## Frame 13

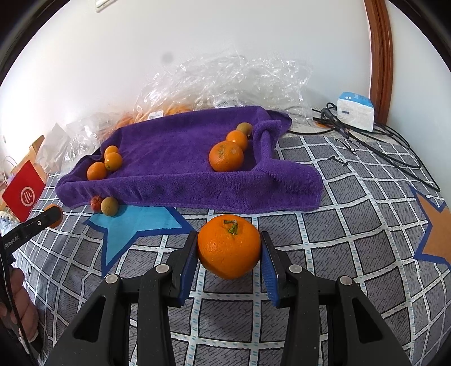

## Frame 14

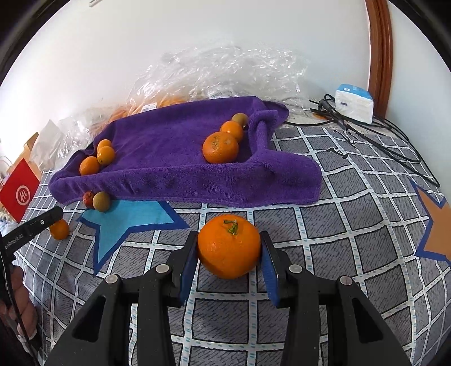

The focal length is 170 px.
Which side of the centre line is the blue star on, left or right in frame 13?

left

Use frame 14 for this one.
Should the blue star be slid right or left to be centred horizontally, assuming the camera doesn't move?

right

